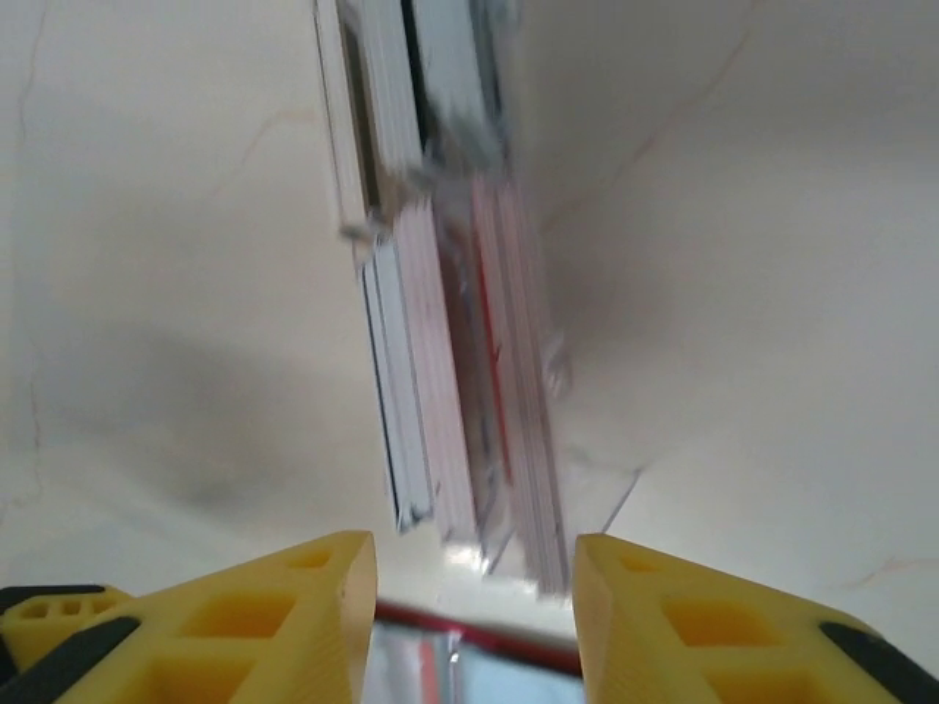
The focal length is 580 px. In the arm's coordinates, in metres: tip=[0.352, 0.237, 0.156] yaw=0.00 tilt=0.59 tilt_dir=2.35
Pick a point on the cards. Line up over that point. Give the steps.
Cards: at (432, 345)
Where the gripper would land: (558, 483)
Offset right in the picture ~ -0.034 m
Offset up in the picture ~ 0.032 m
Picture right, in the arm's axes = (cos(yaw), sin(yaw)) = (cos(0.00), sin(0.00)) = (1.000, 0.000)
Picture up, in the arm's axes = (-sin(yaw), cos(yaw)) = (0.000, 1.000)
Move = offset right * picture right + offset up * picture up = -0.034 * (1.000, 0.000) + 0.032 * (0.000, 1.000) = (-0.034, 0.032) m
Target = tip + move = (0.352, 0.237) + (-0.034, 0.032) = (0.318, 0.269) m
Length of the move = sqrt((-0.034)**2 + 0.032**2) = 0.047 m
Lined up already (within 0.02 m)? 0.047 >= 0.02, so no
